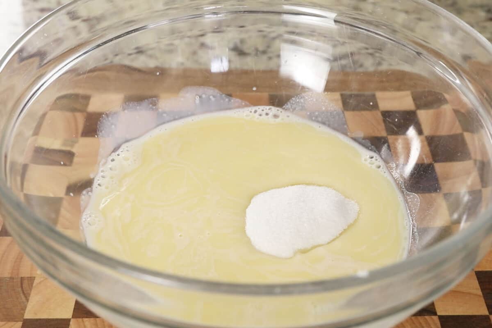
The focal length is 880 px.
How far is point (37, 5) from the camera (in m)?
0.618
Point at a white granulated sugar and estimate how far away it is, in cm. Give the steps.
Location: (297, 218)
Endpoints: (246, 228), (358, 207)
Apparent span = sqrt((358 - 246)^2 + (228 - 207)^2) = 114 px
Physical span: about 6.2 cm
Distance from the camera = focal length * physical span / apparent span = 880 * 6.2 / 114 = 47.9 cm
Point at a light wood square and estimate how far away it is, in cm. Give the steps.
Location: (462, 299)
Endpoints: (436, 310), (481, 291)
Apparent span = sqrt((481 - 436)^2 + (310 - 291)^2) = 49 px
Physical span: about 2.7 cm
Distance from the camera = focal length * physical span / apparent span = 880 * 2.7 / 49 = 48.5 cm
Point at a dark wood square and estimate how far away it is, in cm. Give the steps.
Location: (448, 148)
Endpoints: (427, 144), (469, 151)
Apparent span = sqrt((469 - 427)^2 + (151 - 144)^2) = 43 px
Physical span: about 2.4 cm
Distance from the camera = focal length * physical span / apparent span = 880 * 2.4 / 43 = 49.1 cm
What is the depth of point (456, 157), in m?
0.498
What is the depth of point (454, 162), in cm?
49.8
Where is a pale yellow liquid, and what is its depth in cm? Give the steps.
Location: (218, 188)
Endpoints: (92, 195), (402, 203)
Apparent span = sqrt((402 - 92)^2 + (203 - 195)^2) = 310 px
Physical span: about 17.7 cm
Distance from the camera = focal length * physical span / apparent span = 880 * 17.7 / 310 = 50.2 cm
